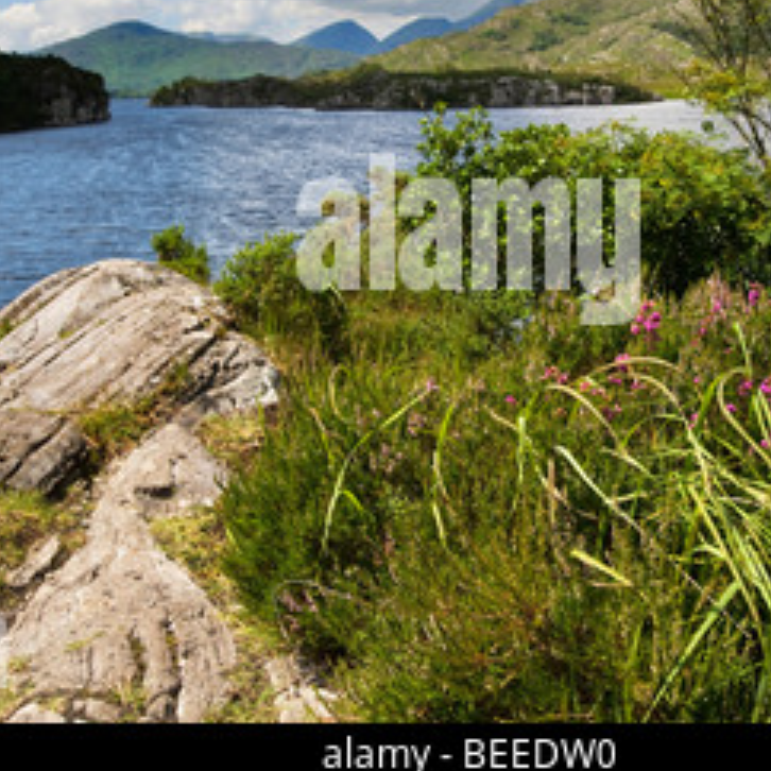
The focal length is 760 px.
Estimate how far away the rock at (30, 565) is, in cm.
396.3
